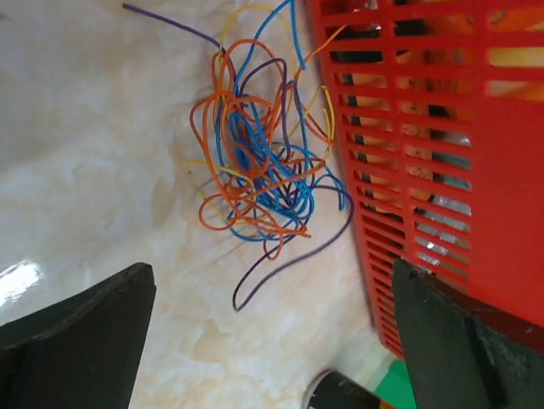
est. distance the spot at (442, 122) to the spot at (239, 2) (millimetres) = 126
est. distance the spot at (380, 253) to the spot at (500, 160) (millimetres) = 148
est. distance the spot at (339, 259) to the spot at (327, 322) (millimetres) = 64
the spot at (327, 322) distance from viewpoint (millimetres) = 380
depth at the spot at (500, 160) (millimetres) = 207
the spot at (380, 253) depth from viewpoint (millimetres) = 339
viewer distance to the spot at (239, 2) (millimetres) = 224
